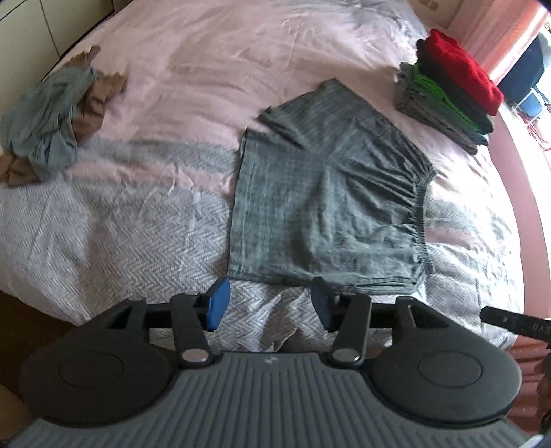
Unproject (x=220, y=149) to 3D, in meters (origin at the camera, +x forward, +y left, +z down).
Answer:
(0.424, 0.084, -0.113)

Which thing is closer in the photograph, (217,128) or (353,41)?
(217,128)

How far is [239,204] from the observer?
0.372 m

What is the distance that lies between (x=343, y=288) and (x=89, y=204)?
416 millimetres

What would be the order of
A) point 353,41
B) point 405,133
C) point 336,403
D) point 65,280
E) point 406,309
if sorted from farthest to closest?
1. point 353,41
2. point 405,133
3. point 65,280
4. point 406,309
5. point 336,403

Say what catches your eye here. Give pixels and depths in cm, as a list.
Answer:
- grey shorts (327,206): 39.8 cm
- bed (120,234): 31.6 cm

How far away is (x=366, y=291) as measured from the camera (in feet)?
1.058

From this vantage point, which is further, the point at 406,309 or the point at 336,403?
the point at 406,309

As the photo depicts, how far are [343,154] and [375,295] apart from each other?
0.271m

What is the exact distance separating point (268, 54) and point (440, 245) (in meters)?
0.627

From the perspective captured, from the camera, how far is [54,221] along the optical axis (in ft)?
1.025

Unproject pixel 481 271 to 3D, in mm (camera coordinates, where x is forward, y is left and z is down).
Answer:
(402, -462, 122)

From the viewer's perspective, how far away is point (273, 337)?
29.9 cm

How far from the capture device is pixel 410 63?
72.0cm

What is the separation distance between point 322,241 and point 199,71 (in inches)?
18.74

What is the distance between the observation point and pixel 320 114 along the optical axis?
51.5 cm

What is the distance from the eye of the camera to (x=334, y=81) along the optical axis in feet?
1.899

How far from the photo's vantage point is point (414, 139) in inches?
21.88
